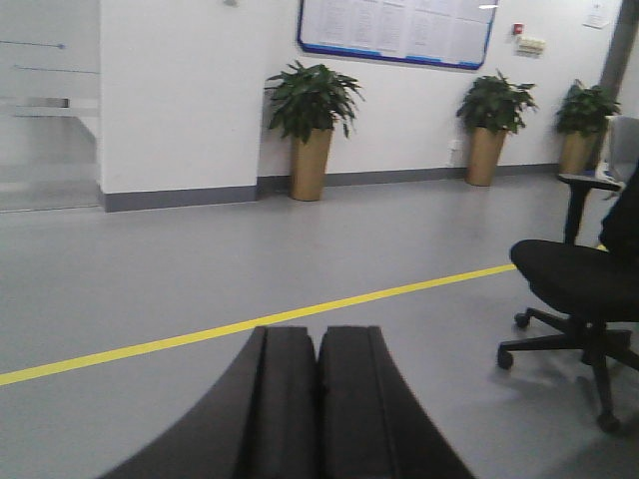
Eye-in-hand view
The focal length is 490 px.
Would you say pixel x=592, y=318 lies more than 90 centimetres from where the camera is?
yes
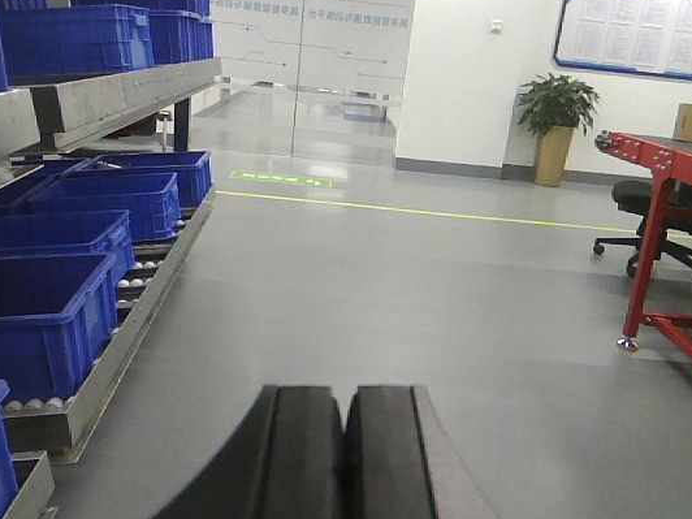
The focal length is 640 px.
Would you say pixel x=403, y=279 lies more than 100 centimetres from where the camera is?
yes
